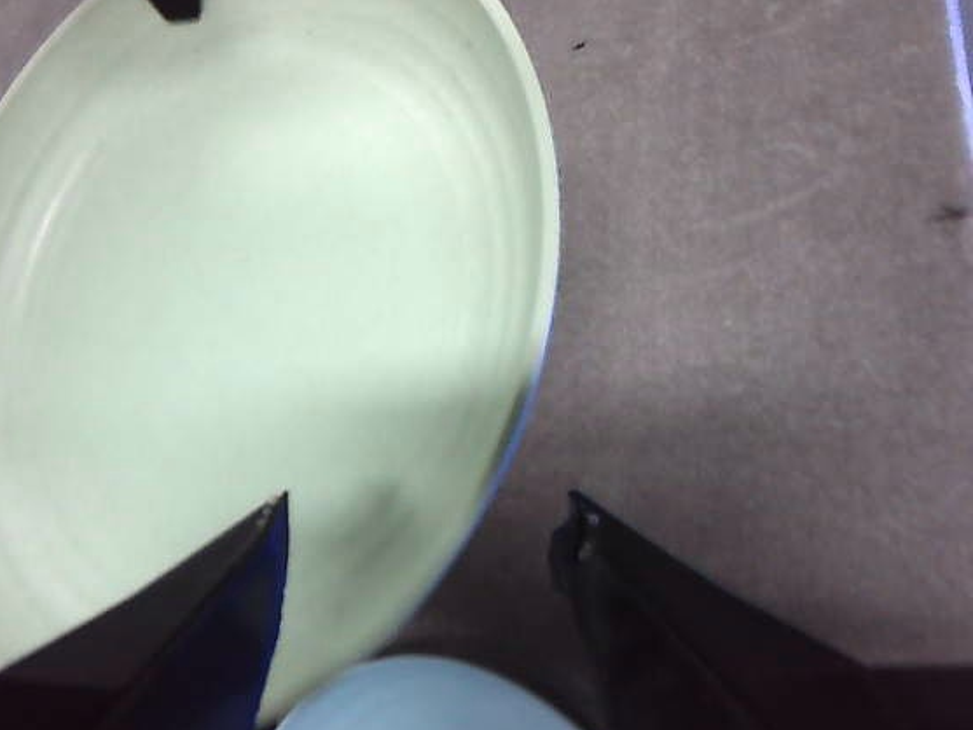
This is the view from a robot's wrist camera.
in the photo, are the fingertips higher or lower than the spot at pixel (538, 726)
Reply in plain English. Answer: In the photo, the fingertips appear higher than the spot at pixel (538, 726).
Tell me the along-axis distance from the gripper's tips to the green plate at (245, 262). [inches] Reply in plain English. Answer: Along the tool axis, the green plate at (245, 262) sits beyond the tool tip by 5 in.
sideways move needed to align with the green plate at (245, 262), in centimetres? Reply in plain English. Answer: Centering the tool tip on the green plate at (245, 262) calls for a sideways translation of 5 cm to the left.
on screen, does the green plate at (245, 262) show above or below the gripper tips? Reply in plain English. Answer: The green plate at (245, 262) appears above the gripper tips in the photo.
